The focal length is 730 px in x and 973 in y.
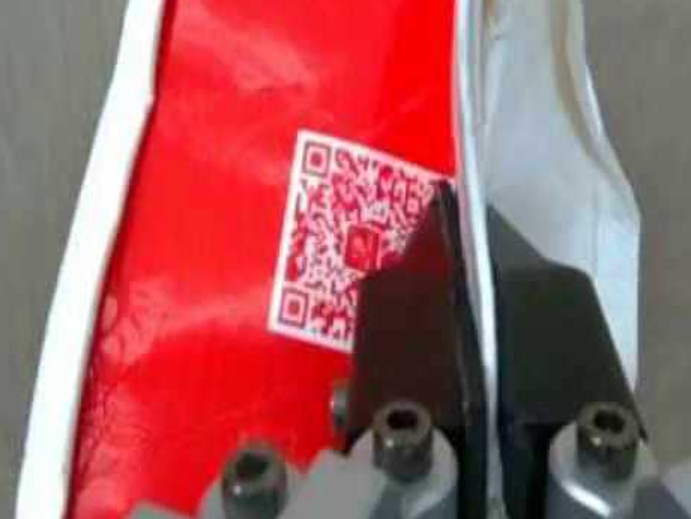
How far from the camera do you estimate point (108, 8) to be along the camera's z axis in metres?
0.211

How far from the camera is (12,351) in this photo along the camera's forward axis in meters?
0.197

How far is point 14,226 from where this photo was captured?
202 millimetres

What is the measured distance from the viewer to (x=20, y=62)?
0.689ft

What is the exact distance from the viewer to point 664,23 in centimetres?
20.4

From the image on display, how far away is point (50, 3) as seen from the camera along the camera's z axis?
21.2cm

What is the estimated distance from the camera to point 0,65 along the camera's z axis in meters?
0.210

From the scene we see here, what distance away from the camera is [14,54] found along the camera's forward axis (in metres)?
0.210

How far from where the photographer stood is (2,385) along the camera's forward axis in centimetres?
19.5
